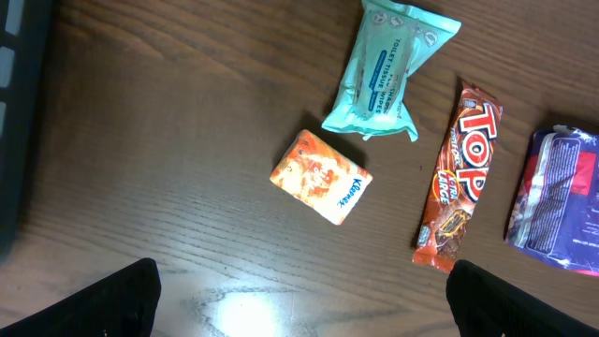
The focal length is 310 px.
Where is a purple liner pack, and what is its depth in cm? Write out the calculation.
Position in the image: (554, 219)
Edges: (550, 264), (581, 131)
Size in pixels = sqrt((581 - 550)^2 + (264 - 131)^2) = 137 px
Physical size: about 12.8 cm
Distance = focal length * physical size / size in pixels = 310 * 12.8 / 137 = 29.0 cm
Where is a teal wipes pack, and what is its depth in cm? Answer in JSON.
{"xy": [404, 33], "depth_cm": 24.3}
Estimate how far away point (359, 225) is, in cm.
29.7
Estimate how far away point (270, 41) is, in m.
0.272
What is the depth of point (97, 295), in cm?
7.3
